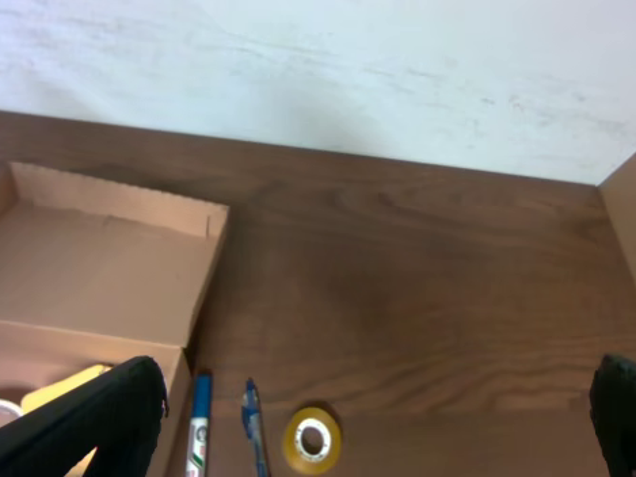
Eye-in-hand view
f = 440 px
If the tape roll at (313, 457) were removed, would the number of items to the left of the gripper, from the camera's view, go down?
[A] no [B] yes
[B] yes
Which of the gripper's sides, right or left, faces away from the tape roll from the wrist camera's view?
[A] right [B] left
[A] right
